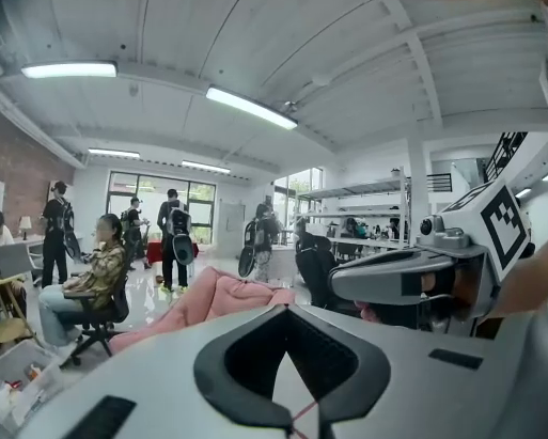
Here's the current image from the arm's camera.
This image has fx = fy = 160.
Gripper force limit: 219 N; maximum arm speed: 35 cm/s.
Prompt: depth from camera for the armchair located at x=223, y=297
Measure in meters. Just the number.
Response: 0.82

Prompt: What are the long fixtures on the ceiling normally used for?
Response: They are used to light up the room.

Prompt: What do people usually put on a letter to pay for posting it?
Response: A postage stamp

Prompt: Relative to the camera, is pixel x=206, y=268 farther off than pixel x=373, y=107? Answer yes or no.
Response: no

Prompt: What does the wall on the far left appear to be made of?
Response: Reddish-brown brick

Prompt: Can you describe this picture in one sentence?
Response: A wide-angle view from a gripper shows a bright workshop-like room with several people standing, one person seated, shelving, and another handheld gripper device on the right.

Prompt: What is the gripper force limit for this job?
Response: 219 N

